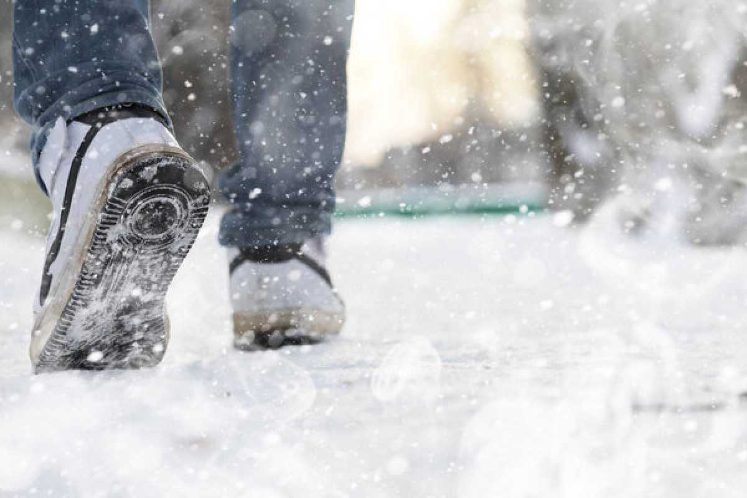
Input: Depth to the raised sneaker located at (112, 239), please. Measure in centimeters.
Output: 80.7 cm
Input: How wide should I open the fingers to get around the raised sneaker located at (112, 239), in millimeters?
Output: 112 mm
